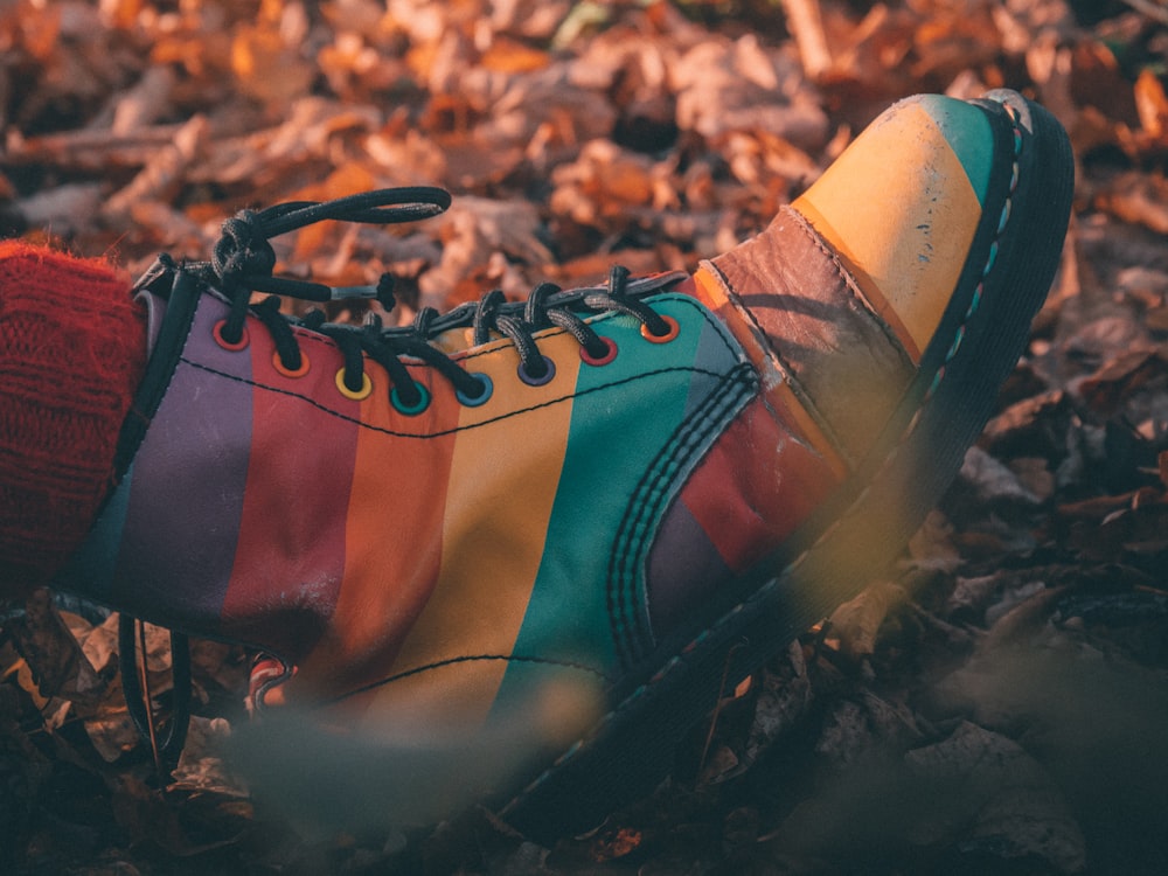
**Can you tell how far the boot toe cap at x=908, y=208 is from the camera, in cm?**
About 49.6cm.

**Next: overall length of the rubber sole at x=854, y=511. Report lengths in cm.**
About 27.2cm.

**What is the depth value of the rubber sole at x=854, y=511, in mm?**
About 484mm.

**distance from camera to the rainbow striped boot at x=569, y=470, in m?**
About 0.476m.

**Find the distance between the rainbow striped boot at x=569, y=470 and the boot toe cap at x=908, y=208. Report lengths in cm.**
About 13.9cm.

